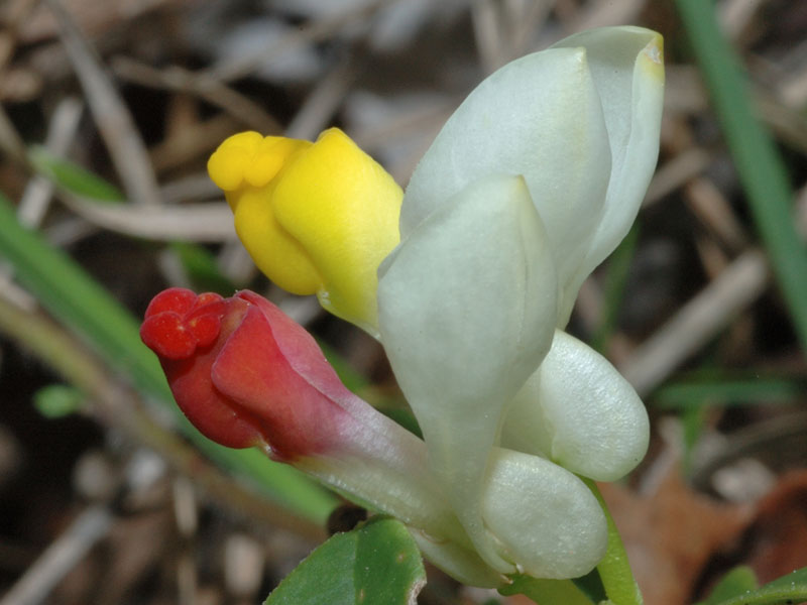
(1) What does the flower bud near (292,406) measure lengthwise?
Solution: 1.3 cm
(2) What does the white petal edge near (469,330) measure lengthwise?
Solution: 1.0 cm
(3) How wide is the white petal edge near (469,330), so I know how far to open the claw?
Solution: 0.5 cm
